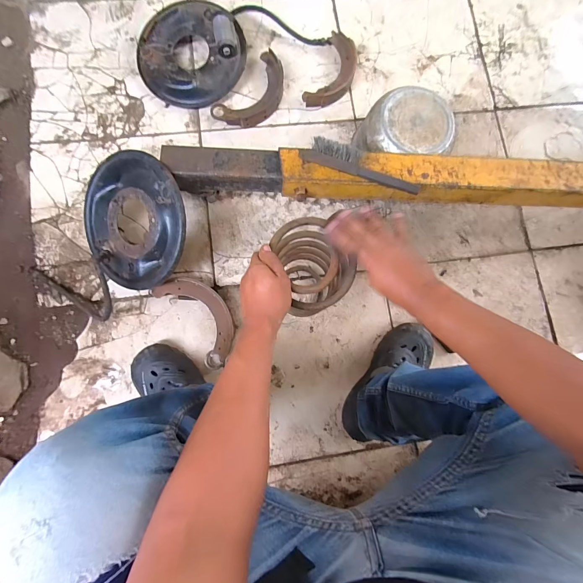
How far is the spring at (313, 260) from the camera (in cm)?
51.7
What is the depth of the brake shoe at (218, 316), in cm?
69.7
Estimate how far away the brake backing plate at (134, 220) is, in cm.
63.4
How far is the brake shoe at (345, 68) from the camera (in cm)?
80.5
